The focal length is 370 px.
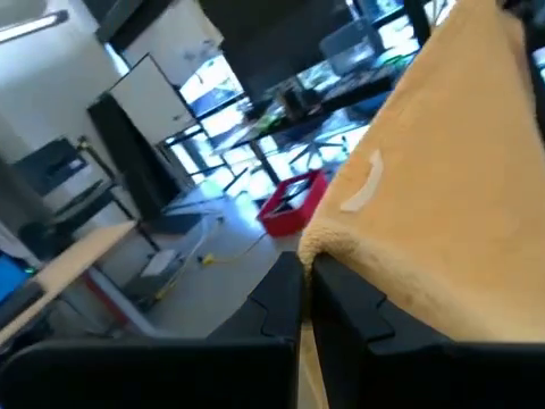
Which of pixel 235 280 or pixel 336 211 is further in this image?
pixel 235 280

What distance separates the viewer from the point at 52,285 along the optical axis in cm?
210.1

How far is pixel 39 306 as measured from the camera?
6.399 ft

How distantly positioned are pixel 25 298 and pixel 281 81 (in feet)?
7.953

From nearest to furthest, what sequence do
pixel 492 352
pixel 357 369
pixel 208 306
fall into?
pixel 492 352, pixel 357 369, pixel 208 306

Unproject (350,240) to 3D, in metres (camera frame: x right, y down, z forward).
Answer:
(0.024, 0.011, 0.113)

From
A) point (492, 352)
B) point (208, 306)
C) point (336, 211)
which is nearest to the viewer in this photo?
point (492, 352)

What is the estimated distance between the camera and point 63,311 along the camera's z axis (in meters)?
2.992

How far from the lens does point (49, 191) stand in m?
3.094

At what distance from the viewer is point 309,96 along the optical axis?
2.354 meters

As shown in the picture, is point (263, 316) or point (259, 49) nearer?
point (263, 316)

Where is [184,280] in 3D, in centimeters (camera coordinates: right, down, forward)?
(-73.9, 63.3, 307.8)

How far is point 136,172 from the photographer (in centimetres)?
396.4

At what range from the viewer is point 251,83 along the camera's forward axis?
3.292 m

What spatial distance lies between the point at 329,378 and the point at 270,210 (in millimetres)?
2875

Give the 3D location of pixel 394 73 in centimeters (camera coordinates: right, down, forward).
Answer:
(59.3, -63.7, 178.6)

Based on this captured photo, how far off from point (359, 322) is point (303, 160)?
344.6 cm

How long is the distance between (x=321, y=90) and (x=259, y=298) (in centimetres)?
245.2

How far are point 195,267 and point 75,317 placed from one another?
105.4 cm

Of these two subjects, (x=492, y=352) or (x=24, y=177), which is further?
(x=24, y=177)

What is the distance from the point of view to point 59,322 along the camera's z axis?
9.889 ft

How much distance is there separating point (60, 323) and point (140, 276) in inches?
28.25

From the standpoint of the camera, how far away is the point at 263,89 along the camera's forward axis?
128.20 inches
